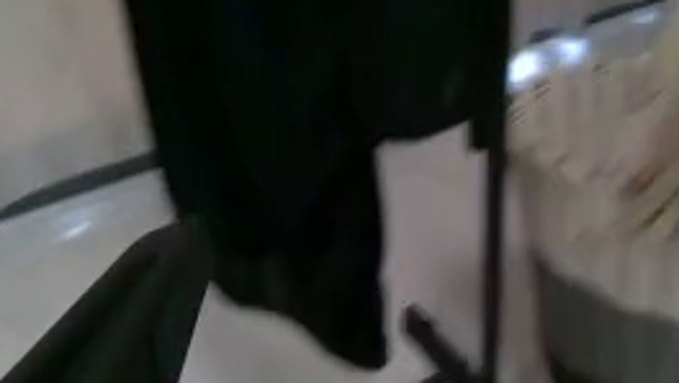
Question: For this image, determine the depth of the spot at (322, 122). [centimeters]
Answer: 58 cm

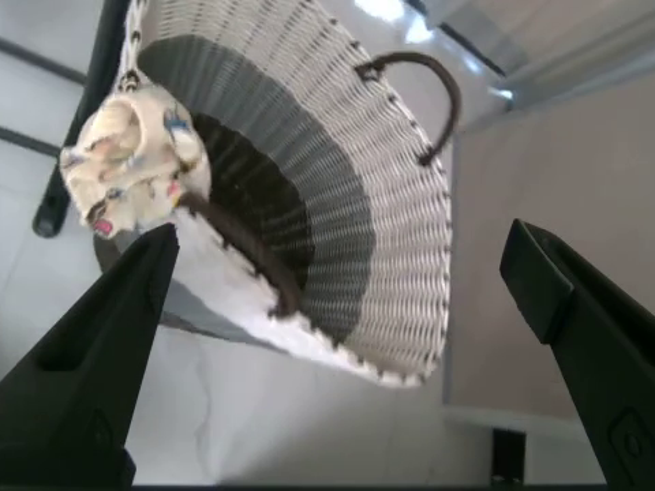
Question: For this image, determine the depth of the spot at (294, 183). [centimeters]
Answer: 76 cm

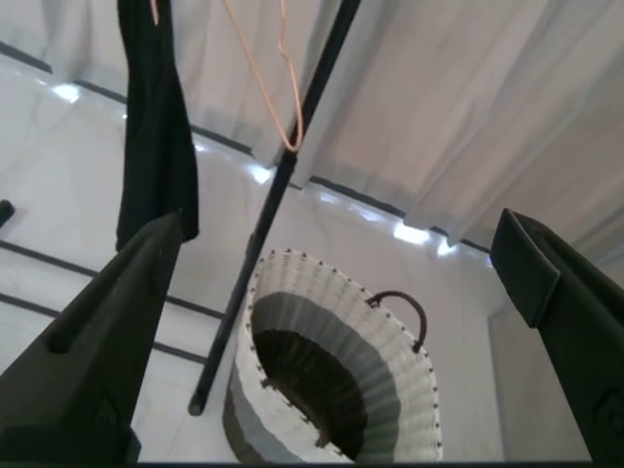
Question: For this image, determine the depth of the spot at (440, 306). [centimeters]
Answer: 155 cm

